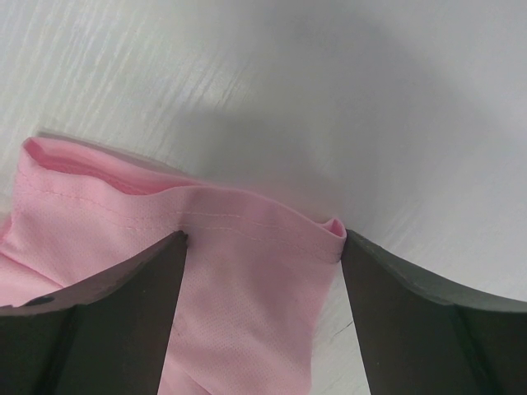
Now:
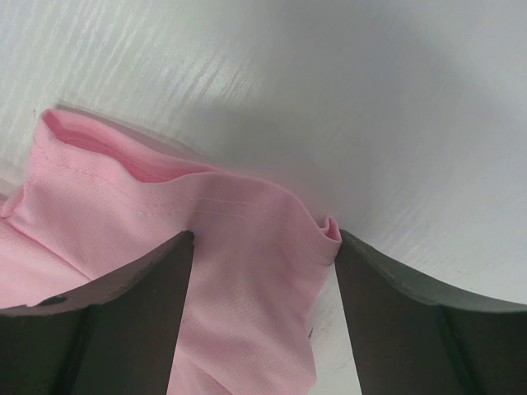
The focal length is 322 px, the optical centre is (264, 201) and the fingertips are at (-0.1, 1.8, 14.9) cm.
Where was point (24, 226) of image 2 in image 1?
[14, 253]
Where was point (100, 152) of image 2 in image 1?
[84, 174]
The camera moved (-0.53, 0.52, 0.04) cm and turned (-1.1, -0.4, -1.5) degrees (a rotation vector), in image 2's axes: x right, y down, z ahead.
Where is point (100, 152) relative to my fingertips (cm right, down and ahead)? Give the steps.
Same point in image 1: (84, 174)
Lens distortion: small
Without the rotation = (84, 174) rotated by (1.1, 0.4, 1.5) degrees = (87, 163)
Shift in x = 87 − 100 = -13 px
Pixels from centre = 87 − 264 = -177 px
Depth = (focal length × move right − pixels from centre × move ahead) / shift = (322 × (-0.53) − (-177) × 0.04) / (-13) = (-170.66 − (-7.08)) / (-13) = -163.58 / (-13) = 12.6 cm
Right of the camera = (x − centre x) × depth / focal length = (100 − 264) × 12.6 / 322 = -6.4 cm
Down from the camera = (y − centre y) × depth / focal length = (152 − 201) × 12.6 / 322 = -1.9 cm
From the fingertips = (right, down, depth) − fingertips = (-6.4, -1.9, 12.6) − (-0.1, 1.8, 14.9) = (-6.3, -3.7, -2.3) cm
Between the fingers? no
